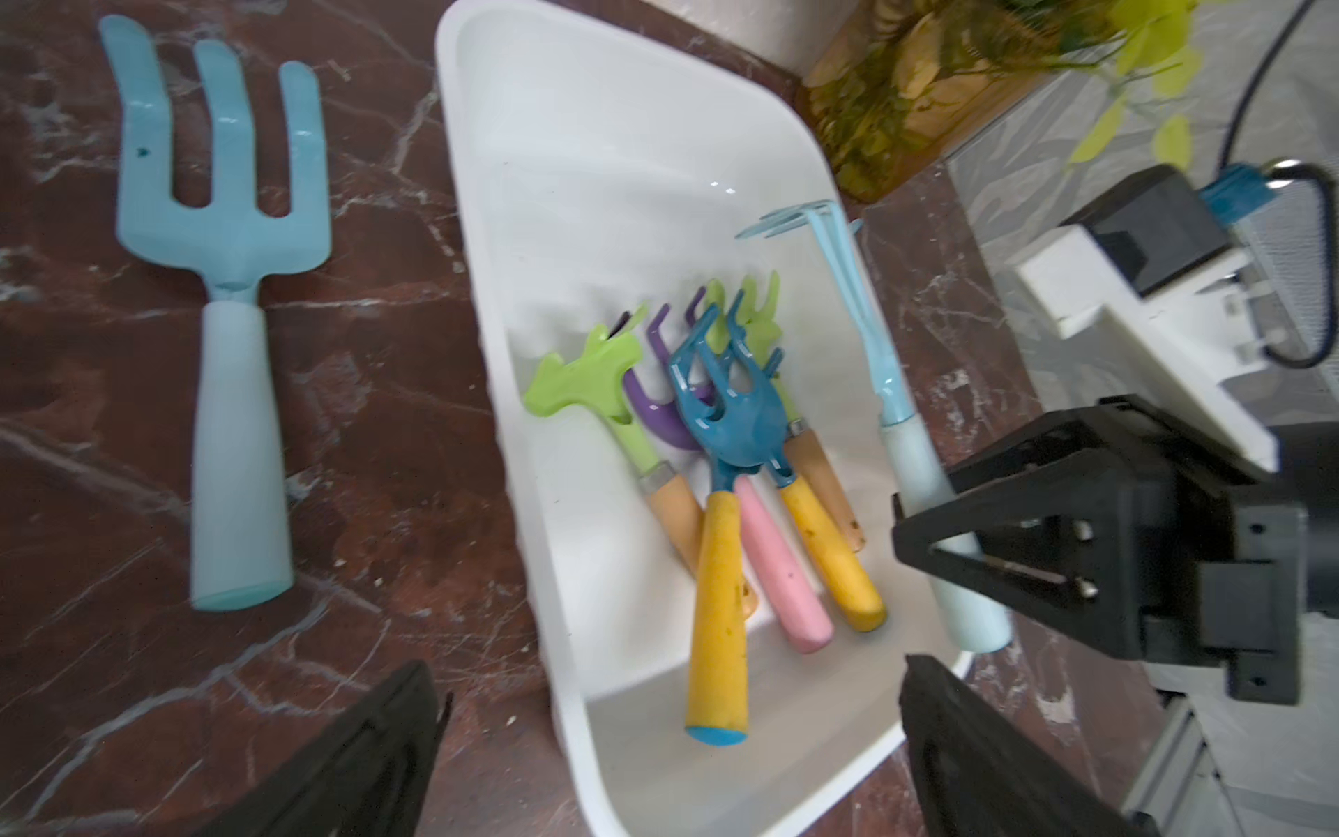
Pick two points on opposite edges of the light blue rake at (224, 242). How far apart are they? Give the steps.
Real size ~ 20.5 cm
Edges: (208, 40), (255, 603)
Apparent size = sqrt((255 - 208)**2 + (603 - 40)**2) = 565 px
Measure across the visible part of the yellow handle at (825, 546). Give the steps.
Real size ~ 9.9 cm
Edges: (789, 486), (875, 628)
Apparent size = sqrt((875 - 789)**2 + (628 - 486)**2) = 166 px
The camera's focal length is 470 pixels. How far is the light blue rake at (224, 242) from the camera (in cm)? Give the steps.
Distance = focal length * real size / apparent size = 470 * 20.5 / 565 = 17.1 cm
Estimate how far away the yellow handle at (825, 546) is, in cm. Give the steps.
Distance = focal length * real size / apparent size = 470 * 9.9 / 166 = 28.0 cm
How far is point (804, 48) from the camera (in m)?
0.506
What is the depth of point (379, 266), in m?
0.223
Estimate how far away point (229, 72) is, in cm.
19.3
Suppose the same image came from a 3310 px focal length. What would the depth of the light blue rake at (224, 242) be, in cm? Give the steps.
Distance = focal length * real size / apparent size = 3310 * 20.5 / 565 = 120.1 cm
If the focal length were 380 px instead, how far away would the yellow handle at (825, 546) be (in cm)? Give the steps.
Distance = focal length * real size / apparent size = 380 * 9.9 / 166 = 22.7 cm
